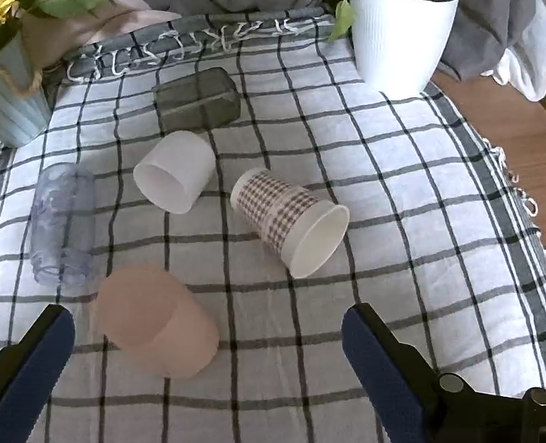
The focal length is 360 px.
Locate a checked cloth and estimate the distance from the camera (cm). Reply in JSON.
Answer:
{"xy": [320, 391], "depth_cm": 27.2}

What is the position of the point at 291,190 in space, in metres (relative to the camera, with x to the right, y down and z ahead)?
(0.016, -0.026, 0.303)

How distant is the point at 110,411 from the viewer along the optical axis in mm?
261

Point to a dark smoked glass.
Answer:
[198,107]

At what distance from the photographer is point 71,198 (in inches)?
12.14

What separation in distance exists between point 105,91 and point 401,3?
434mm

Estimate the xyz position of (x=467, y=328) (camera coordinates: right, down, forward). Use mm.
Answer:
(184, 98, 291)

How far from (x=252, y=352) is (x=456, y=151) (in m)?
0.325

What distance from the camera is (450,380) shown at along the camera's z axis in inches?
2.98

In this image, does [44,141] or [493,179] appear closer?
[493,179]

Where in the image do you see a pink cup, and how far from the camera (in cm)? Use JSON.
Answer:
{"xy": [157, 327], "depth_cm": 20.1}

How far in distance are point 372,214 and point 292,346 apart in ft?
0.500

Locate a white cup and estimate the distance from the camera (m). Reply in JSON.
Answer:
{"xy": [176, 172], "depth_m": 0.317}

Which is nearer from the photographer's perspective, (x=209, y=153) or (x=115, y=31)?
(x=209, y=153)

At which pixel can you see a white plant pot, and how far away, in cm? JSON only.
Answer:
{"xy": [402, 40], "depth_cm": 36.6}

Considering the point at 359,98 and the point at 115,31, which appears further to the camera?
the point at 115,31

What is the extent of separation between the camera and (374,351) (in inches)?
3.70

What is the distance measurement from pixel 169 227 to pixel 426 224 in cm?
26.3

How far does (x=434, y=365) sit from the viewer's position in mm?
277

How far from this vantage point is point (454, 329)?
292 mm

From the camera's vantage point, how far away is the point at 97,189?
1.268 feet

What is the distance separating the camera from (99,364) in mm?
283

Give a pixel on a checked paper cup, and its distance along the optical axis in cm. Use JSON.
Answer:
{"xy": [287, 219], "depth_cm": 28.7}
